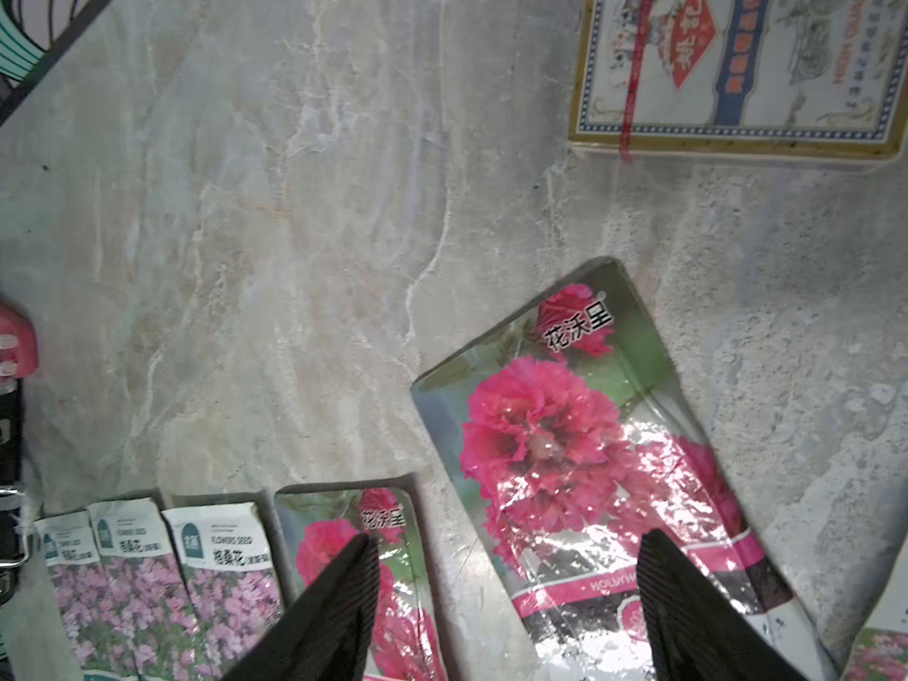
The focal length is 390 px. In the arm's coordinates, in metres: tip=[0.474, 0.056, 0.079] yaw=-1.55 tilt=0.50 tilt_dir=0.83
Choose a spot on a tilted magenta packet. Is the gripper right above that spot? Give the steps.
Tilted magenta packet: pixel (581, 469)
Where the gripper would land: (564, 438)
Gap right in the image ≈ 0.008 m
Gap up in the image ≈ -0.012 m
Image right, in the arm's axes = (cos(yaw), sin(yaw)) = (cos(-1.55), sin(-1.55)) = (0.021, -1.000)
Image up, in the arm's axes = (-sin(yaw), cos(yaw)) = (1.000, 0.021)
Move = gap right · image right + gap up · image up = 0.008 · (0.021, -1.000) + (-0.012) · (1.000, 0.021) = (-0.012, -0.008) m
Target = tip + move = (0.474, 0.056) + (-0.012, -0.008) = (0.462, 0.048) m
Distance to move = √((-0.012)² + (-0.008)²) = 0.014 m
Lined up (within 0.02 m)? 0.014 < 0.02, so yes
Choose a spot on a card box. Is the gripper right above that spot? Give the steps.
Card box: pixel (744, 66)
Where the gripper would land: (564, 438)
Gap right in the image ≈ 0.055 m
Gap up in the image ≈ 0.121 m
Image right, in the arm's axes = (cos(yaw), sin(yaw)) = (cos(-1.55), sin(-1.55)) = (0.021, -1.000)
Image up, in the arm's axes = (-sin(yaw), cos(yaw)) = (1.000, 0.021)
Move = gap right · image right + gap up · image up = 0.055 · (0.021, -1.000) + 0.121 · (1.000, 0.021) = (0.122, -0.052) m
Target = tip + move = (0.474, 0.056) + (0.122, -0.052) = (0.596, 0.004) m
Distance to move = √(0.122² + (-0.052)²) = 0.133 m
Lined up (within 0.02 m)? 0.133 ≥ 0.02, so no
